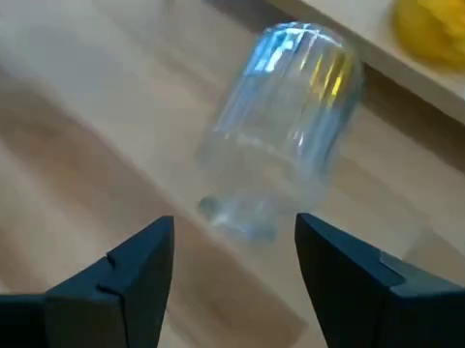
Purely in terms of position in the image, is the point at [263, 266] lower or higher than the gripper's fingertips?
lower

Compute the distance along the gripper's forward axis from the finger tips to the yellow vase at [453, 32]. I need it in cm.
6 centimeters

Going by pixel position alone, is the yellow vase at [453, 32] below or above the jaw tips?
above

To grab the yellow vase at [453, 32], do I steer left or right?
right

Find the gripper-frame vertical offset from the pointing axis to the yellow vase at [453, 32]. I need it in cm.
7 centimeters up

